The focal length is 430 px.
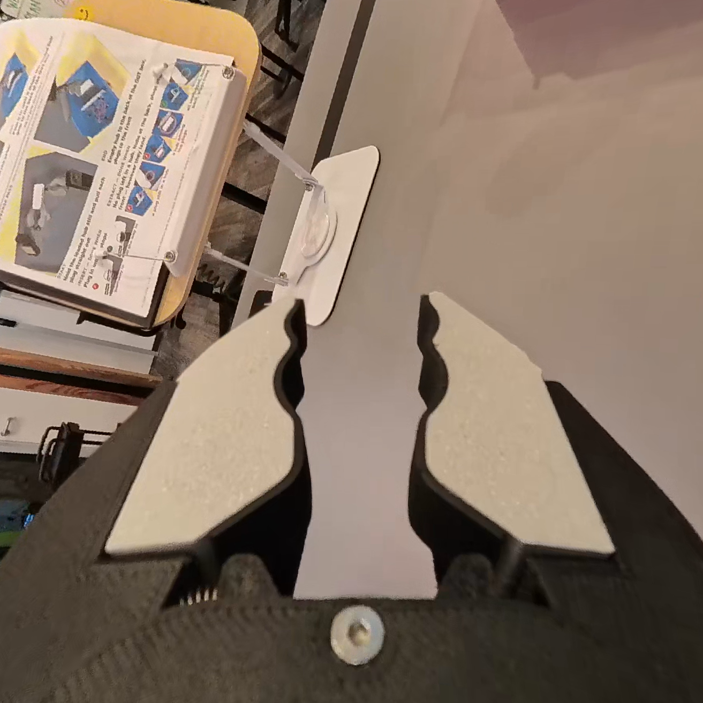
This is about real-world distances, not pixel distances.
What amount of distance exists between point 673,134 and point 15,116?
2.019ft

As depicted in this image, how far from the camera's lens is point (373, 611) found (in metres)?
0.052

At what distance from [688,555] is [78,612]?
82 millimetres

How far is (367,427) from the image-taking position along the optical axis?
1.332ft

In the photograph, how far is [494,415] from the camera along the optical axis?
0.083 meters

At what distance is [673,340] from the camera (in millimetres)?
225

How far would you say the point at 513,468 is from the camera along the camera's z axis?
0.073 meters

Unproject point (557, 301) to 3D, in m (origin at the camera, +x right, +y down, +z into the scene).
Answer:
(0.137, -0.034, 0.282)

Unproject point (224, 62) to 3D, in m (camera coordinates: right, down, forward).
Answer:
(-0.129, -0.296, 0.431)

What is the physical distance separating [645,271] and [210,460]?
263 millimetres

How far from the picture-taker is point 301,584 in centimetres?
43.2

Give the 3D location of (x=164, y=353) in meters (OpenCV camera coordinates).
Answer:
(-1.615, 0.006, 3.781)

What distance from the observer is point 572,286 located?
0.902 feet

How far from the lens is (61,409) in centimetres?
371.3

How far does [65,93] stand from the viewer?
456 mm

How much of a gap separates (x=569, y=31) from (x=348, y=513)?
439 mm

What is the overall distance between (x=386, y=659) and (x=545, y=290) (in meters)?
0.284
